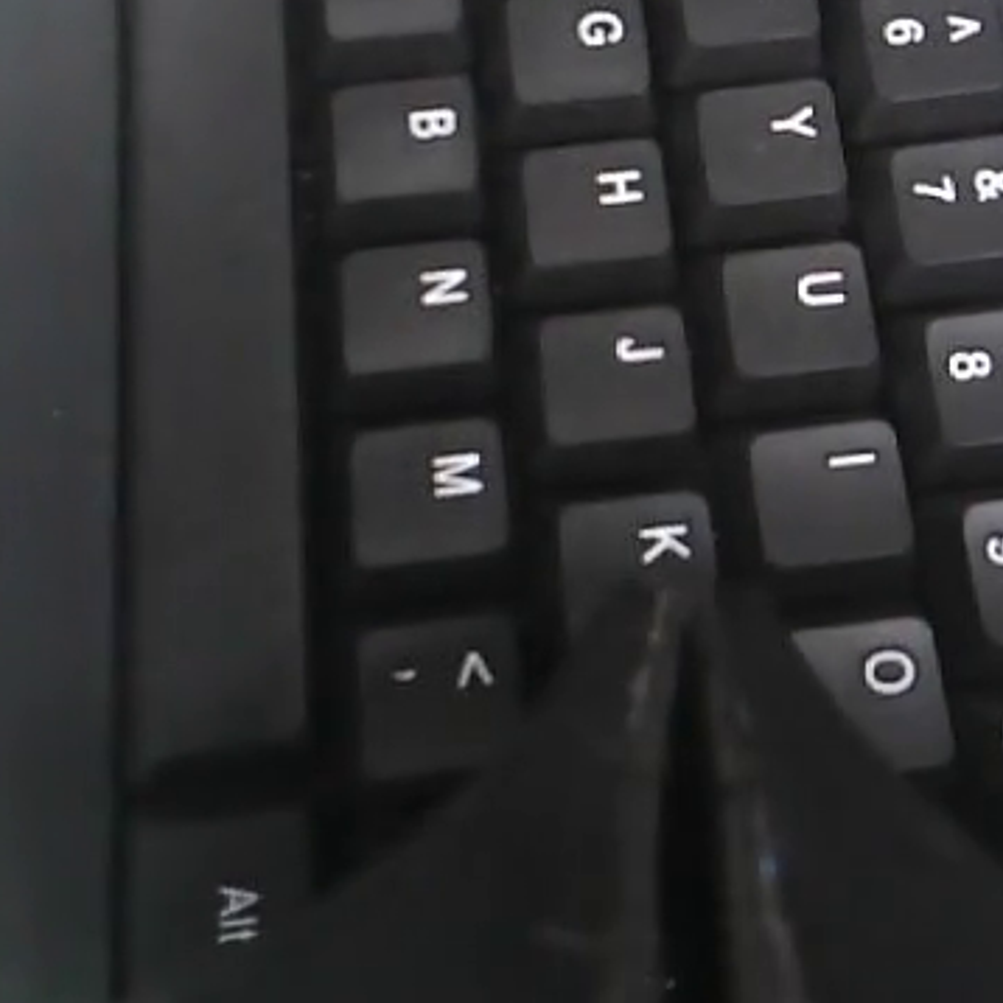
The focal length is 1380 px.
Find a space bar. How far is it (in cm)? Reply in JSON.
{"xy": [217, 665], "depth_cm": 12.6}
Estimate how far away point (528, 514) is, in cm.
13.1
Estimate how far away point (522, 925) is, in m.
0.06
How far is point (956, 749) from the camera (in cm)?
12.4
